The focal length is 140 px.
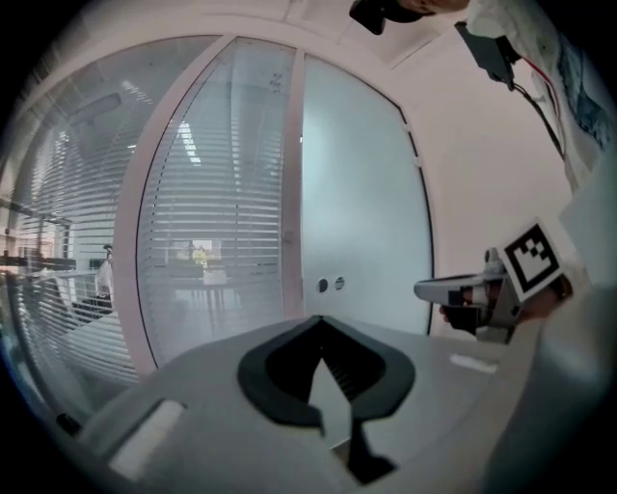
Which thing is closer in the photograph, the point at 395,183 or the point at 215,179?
the point at 215,179

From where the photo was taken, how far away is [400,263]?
0.604 meters

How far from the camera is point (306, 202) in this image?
1.393 ft

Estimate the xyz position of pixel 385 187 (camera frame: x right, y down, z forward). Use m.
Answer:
(0.323, -0.257, 0.599)

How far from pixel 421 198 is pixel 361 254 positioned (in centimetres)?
65.1

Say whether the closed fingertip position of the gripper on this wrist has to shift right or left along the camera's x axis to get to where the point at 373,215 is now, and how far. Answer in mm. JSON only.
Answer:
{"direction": "right", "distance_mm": 228}

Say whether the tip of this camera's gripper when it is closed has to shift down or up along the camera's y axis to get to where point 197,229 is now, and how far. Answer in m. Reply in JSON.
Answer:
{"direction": "up", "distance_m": 0.089}

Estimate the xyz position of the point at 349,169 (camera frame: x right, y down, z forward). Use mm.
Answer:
(135, -286, 512)

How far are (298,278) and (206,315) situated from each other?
0.816ft

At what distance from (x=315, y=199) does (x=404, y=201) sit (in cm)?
51.6

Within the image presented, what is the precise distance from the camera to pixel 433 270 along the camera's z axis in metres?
0.737

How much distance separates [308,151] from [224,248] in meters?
0.395

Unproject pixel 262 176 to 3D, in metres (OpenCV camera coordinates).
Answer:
(-0.140, -0.185, 0.361)

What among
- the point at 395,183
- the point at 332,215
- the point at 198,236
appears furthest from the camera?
the point at 395,183

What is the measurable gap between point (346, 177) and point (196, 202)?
482mm

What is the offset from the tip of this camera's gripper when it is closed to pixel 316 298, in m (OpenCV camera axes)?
(-0.001, 0.109, 0.304)

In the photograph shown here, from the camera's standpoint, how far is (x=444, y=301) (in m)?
0.133

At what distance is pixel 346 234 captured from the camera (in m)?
0.480

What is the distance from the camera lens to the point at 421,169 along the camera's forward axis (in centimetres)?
78.0

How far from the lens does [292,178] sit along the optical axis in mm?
388

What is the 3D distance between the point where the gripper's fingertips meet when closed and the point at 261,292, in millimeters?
279

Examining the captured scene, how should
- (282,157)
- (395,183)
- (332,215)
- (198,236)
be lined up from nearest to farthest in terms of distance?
1. (198,236)
2. (282,157)
3. (332,215)
4. (395,183)

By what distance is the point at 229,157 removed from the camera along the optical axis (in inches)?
12.81

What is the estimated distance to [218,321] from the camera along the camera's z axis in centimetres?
29.1

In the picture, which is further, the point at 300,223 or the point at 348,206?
the point at 348,206

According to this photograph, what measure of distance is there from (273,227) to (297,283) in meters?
0.159

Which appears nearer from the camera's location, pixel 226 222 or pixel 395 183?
pixel 226 222
